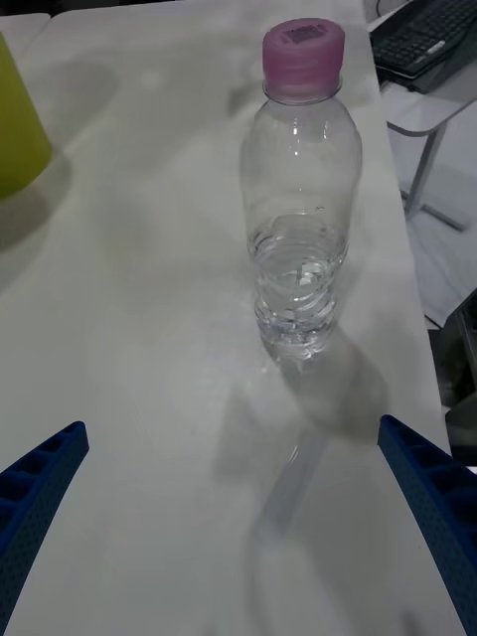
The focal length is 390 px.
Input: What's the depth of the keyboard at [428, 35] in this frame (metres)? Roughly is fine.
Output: Approx. 0.85 metres
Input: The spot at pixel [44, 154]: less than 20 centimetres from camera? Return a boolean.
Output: False
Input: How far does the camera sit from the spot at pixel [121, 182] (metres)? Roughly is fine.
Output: Approx. 0.47 metres
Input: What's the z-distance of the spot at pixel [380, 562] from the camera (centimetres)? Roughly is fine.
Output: Approx. 24 centimetres
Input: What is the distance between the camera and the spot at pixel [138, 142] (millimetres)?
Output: Approx. 507 millimetres
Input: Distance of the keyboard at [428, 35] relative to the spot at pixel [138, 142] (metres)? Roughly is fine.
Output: Approx. 0.76 metres
